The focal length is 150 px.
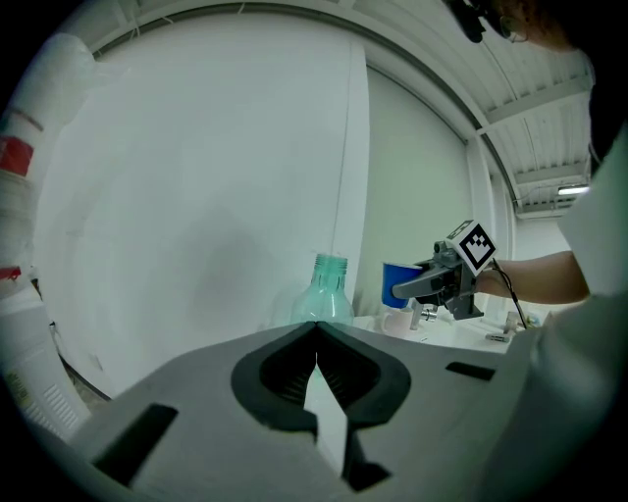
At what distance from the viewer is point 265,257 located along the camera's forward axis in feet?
1.202

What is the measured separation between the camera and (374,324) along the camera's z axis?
43.0 centimetres

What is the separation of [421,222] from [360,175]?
562mm

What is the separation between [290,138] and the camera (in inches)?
14.71

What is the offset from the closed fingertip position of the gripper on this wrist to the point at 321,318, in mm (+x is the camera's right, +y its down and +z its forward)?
(4, 67, 137)

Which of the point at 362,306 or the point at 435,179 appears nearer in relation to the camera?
the point at 362,306

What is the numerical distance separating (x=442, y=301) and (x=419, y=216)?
2.305ft

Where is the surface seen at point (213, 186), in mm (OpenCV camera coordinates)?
(-264, -166, 325)

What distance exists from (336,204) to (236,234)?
0.282 meters

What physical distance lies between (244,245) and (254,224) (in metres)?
0.060

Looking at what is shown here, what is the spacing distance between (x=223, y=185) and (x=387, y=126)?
952 millimetres

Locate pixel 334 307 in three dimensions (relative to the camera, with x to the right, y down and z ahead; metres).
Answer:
(0.036, 0.106, 0.263)

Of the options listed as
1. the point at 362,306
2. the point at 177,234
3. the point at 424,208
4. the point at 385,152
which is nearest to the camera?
the point at 177,234

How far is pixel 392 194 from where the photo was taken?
671 millimetres

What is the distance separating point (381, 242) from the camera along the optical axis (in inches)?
25.38

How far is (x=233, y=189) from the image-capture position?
33.9cm

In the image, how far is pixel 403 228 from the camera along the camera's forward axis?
69.1 centimetres

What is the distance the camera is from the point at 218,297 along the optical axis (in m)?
0.334

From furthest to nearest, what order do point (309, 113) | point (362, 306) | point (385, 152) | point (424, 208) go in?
1. point (424, 208)
2. point (385, 152)
3. point (362, 306)
4. point (309, 113)

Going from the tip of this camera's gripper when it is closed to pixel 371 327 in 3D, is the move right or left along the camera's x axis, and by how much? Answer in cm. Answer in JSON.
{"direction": "right", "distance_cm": 17.2}

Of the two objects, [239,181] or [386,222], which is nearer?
[239,181]

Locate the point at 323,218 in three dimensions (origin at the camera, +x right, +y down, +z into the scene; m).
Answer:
(0.024, -0.089, 0.405)

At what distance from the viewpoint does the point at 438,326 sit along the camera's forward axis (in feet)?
1.581

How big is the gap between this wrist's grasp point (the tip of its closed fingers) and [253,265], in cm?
29.8

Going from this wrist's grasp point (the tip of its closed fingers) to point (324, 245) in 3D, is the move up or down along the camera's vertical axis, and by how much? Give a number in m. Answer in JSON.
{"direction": "up", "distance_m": 0.066}

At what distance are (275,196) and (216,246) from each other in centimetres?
19.9

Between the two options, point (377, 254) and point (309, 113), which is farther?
point (377, 254)
